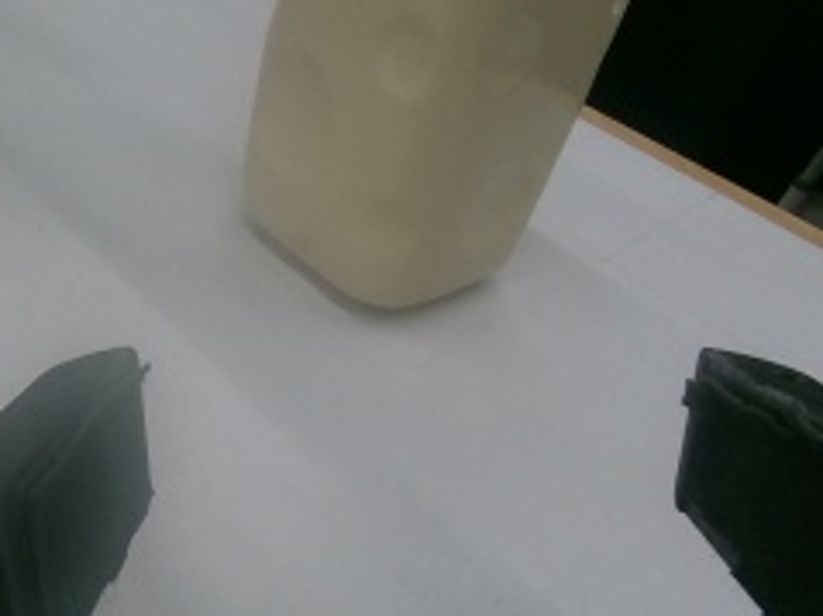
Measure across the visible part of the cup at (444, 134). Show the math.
Real size ≈ 10.0 cm
Endpoints: (249, 134), (569, 134)
Size in the image = 569 − 249 = 320 px
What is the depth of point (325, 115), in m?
0.21
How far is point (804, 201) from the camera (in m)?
1.49
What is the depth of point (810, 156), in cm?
145.4
